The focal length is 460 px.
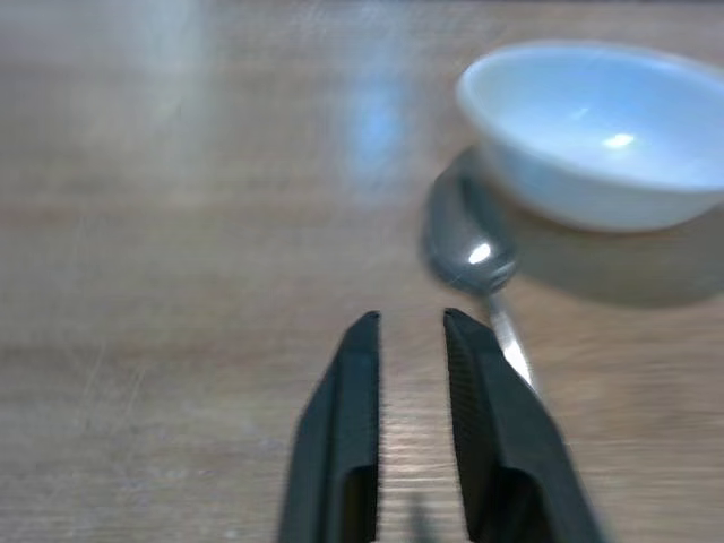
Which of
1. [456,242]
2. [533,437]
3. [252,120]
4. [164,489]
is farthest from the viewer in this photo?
[252,120]

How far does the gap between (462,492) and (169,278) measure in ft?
0.500

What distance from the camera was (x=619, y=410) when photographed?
152mm

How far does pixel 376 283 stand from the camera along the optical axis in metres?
0.192

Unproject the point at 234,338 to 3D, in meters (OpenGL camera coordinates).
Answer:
(-0.048, -0.028, -0.172)

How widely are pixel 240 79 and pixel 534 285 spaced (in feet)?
0.824

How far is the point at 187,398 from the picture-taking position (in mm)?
154

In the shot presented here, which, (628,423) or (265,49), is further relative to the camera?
(265,49)

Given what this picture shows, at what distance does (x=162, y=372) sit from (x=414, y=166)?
16.2cm

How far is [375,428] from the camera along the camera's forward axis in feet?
0.226

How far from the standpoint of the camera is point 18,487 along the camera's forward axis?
0.133 m

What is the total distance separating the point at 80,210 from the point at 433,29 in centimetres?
32.6

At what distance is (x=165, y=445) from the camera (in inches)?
5.63

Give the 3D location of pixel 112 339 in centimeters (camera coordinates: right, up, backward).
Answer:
(-9.4, -2.8, -17.0)

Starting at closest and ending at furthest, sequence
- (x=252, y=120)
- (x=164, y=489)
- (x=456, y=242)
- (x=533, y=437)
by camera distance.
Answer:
(x=533, y=437) < (x=164, y=489) < (x=456, y=242) < (x=252, y=120)

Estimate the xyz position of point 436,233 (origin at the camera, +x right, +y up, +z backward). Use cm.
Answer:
(3.2, 1.4, -20.4)

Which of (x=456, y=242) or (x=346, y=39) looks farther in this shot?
(x=346, y=39)

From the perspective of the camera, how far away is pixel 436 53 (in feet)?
1.210

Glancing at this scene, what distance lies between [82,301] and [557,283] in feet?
0.636

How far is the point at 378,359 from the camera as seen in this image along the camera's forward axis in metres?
0.087

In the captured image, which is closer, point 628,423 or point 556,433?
point 556,433

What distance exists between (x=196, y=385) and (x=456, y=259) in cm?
11.0

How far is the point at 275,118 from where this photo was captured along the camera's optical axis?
0.289 metres
